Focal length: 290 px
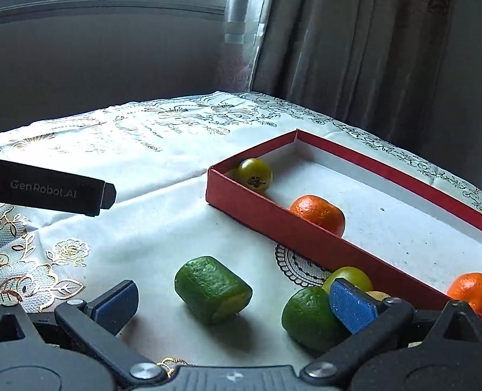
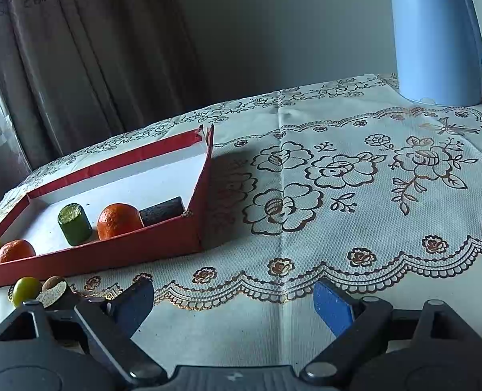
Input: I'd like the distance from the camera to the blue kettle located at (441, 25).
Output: About 29.0 cm.
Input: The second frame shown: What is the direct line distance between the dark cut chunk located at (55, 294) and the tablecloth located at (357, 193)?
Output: About 23.3 cm.
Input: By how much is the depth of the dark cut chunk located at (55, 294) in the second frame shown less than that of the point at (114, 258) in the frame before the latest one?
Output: 3.1 cm.
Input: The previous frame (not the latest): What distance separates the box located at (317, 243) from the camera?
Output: About 20.6 cm.
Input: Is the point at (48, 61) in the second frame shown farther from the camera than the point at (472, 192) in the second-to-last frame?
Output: Yes.
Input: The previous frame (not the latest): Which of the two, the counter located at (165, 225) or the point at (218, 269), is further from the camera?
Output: The counter located at (165, 225).
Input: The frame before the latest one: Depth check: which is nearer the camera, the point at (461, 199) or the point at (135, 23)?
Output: The point at (461, 199).
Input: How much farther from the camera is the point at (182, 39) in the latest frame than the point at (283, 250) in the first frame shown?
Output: 96.7 cm.
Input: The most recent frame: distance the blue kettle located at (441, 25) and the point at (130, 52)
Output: About 104.8 cm.
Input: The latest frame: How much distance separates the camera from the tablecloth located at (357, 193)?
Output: About 22.9 cm.
